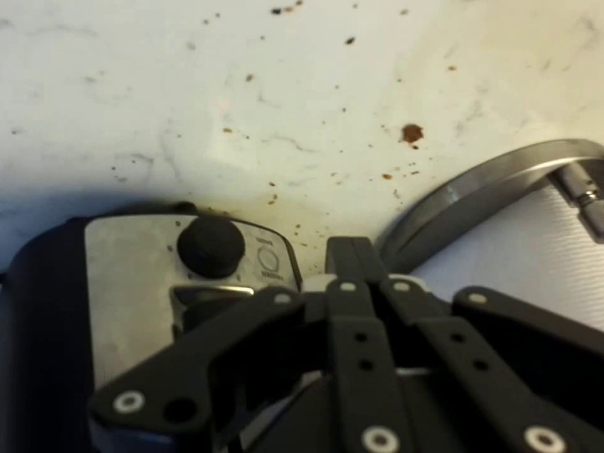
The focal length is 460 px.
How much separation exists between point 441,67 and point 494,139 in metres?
0.075

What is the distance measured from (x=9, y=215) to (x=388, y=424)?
20.0 centimetres

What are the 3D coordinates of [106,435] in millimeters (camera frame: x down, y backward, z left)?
(36, -76, 33)

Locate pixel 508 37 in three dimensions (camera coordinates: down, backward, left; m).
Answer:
(-0.081, -0.207, -0.088)

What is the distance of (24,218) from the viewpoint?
0.683 feet

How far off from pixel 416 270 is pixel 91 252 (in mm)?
224

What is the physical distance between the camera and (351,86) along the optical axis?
7.97 inches

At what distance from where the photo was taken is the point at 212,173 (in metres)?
0.221

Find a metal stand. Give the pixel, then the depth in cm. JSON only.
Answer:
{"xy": [493, 181], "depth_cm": 27.7}

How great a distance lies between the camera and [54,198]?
0.204 m

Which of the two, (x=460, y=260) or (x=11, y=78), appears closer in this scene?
(x=11, y=78)

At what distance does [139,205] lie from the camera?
224 millimetres

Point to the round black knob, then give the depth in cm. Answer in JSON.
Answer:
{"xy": [211, 246], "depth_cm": 19.3}

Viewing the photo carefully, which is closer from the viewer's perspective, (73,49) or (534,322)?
(534,322)

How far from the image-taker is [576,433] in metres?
0.077

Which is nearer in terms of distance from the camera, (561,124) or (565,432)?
(565,432)

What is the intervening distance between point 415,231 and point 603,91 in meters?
0.122

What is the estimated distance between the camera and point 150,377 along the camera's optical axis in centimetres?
9.0

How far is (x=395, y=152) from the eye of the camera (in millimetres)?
249
